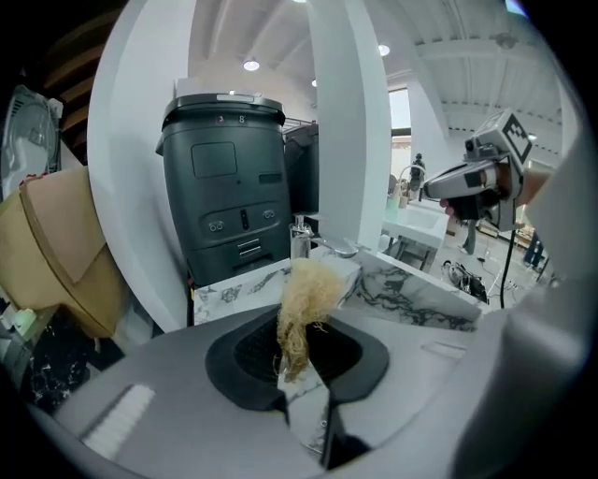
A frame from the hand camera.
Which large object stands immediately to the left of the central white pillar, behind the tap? A large dark grey bin
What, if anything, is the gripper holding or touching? The gripper appears to be holding a tuft of tan, fibrous material.
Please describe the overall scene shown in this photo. The photo shows a bright indoor space with white pillars and a white ceiling, seen through a wide-angle lens. A large dark bin stands behind a marble-patterned surface with a metal tap, and brown cardboard is on the left. On the right there is a white basin and another handheld device with a black and white marker.
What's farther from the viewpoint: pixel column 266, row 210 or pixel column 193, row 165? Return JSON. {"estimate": "pixel column 266, row 210"}
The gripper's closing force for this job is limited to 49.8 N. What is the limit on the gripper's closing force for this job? The closing force is limited to 49.8 N.
